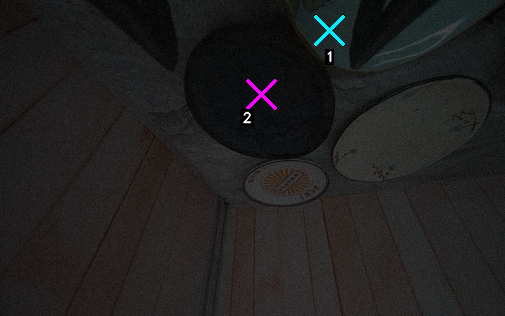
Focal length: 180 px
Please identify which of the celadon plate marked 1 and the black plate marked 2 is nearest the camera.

The celadon plate

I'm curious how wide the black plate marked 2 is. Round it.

17 cm

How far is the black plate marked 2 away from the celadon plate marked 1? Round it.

9 cm

